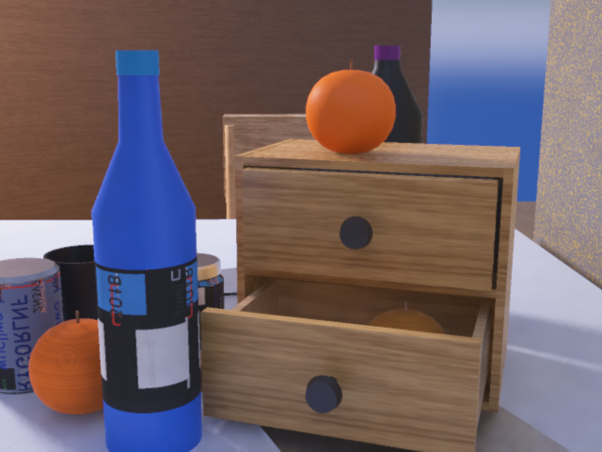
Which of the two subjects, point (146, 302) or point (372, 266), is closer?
point (146, 302)

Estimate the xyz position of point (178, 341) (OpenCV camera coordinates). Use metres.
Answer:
(-0.091, 0.085, 0.543)

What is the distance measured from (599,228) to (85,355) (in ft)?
2.771

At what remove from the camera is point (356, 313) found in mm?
712

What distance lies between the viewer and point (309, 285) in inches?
28.38

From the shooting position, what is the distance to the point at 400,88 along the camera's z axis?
2.791ft

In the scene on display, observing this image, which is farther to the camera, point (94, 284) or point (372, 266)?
point (94, 284)

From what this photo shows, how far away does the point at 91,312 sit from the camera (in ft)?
2.375

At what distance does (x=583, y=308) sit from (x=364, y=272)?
1.314 ft

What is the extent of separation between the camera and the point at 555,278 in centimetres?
102.6

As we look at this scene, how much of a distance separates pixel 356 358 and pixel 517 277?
0.545 m

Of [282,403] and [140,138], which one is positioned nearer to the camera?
[140,138]

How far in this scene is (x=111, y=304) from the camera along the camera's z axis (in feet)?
1.742

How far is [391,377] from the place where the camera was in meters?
0.546

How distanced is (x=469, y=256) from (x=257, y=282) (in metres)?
0.214

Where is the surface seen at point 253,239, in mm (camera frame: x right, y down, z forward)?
(-42, 12, 658)

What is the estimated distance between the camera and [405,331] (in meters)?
0.543
